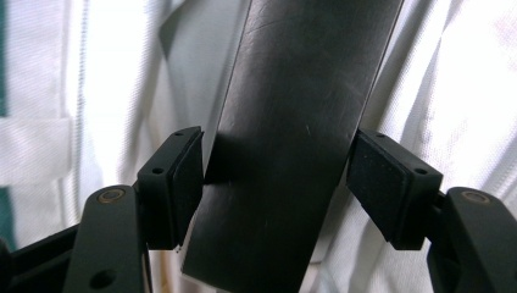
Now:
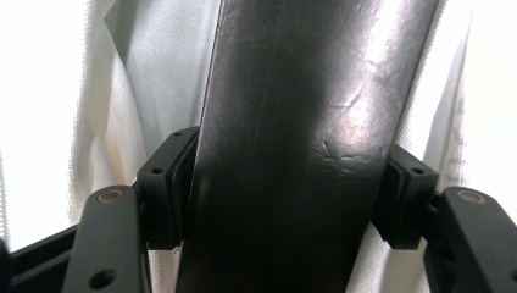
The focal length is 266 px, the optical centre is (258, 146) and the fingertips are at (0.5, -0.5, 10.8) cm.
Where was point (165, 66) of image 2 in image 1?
[197, 68]
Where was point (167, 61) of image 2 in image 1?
[199, 64]
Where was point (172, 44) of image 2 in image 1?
[205, 51]
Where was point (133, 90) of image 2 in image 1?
[171, 86]
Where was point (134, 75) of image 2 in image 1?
[172, 74]
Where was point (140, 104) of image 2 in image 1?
[175, 97]
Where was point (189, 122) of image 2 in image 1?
[211, 115]
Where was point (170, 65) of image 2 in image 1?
[201, 67]
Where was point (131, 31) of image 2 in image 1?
[172, 38]
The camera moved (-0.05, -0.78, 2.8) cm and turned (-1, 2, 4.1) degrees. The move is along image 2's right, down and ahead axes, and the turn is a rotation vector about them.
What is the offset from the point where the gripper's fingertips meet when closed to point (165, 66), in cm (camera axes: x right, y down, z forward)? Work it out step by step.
Same point in image 1: (197, 68)
Lens distortion: small
Without the rotation = (197, 68) rotated by (1, -2, -4.1) degrees = (181, 67)
Parallax in x = 181 - 165 = 16 px
Pixels from centre = 181 - 258 = -77 px
Depth = (focal length * move right - pixels from centre * move ahead) / parallax = (266 * (-0.05) - (-77) * 2.8) / 16 = (-13.3 - (-215.6)) / 16 = 202.3 / 16 = 12.6 cm
Right of the camera = (x - centre x) * depth / focal length = (165 - 258) * 12.6 / 266 = -4.4 cm
Down from the camera = (y - centre y) * depth / focal length = (66 - 146) * 12.6 / 266 = -3.8 cm
Offset = (right, down, depth) - fingertips = (-4.4, -3.8, 12.6) - (0.5, -0.5, 10.8) = (-4.9, -3.3, 1.8) cm
Between the fingers? no
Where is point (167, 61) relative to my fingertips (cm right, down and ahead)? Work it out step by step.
Same point in image 1: (199, 64)
Lens distortion: small
Without the rotation = (199, 64) rotated by (1, -2, -4.1) degrees = (183, 63)
Parallax in x = 183 - 167 = 16 px
Pixels from centre = 183 - 258 = -75 px
Depth = (focal length * move right - pixels from centre * move ahead) / parallax = (266 * (-0.05) - (-75) * 2.8) / 16 = (-13.3 - (-210)) / 16 = 196.7 / 16 = 12.3 cm
Right of the camera = (x - centre x) * depth / focal length = (167 - 258) * 12.3 / 266 = -4.2 cm
Down from the camera = (y - centre y) * depth / focal length = (61 - 146) * 12.3 / 266 = -3.9 cm
Offset = (right, down, depth) - fingertips = (-4.2, -3.9, 12.3) - (0.5, -0.5, 10.8) = (-4.7, -3.4, 1.5) cm
Between the fingers? no
